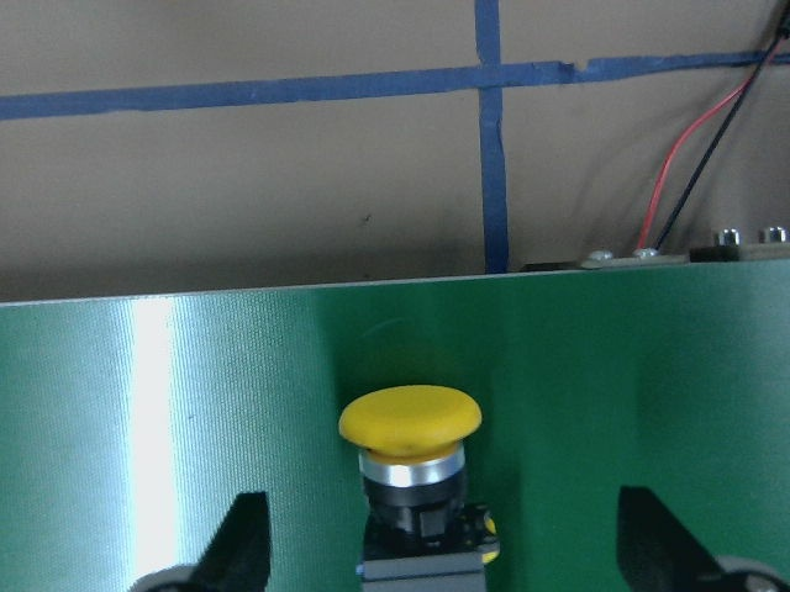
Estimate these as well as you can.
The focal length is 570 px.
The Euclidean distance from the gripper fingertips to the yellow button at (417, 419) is 0.024 m.
